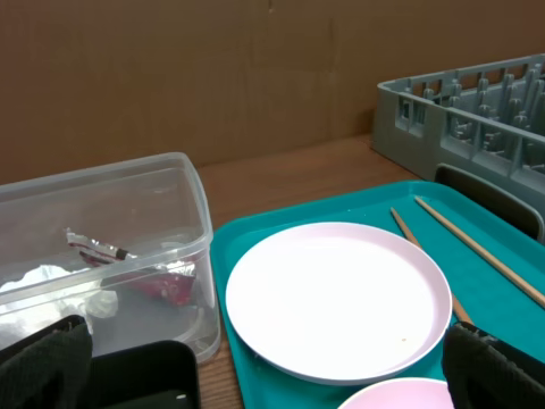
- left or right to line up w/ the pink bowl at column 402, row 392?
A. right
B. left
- A
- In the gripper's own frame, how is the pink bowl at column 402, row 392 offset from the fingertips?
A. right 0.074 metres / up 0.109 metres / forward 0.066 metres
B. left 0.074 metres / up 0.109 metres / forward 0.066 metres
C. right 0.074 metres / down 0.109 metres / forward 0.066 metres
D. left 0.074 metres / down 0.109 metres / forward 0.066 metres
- C
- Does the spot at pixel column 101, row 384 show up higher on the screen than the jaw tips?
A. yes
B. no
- B
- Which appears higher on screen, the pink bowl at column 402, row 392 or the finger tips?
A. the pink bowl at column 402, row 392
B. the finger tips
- B
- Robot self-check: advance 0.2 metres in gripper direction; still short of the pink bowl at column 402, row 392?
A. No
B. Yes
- A
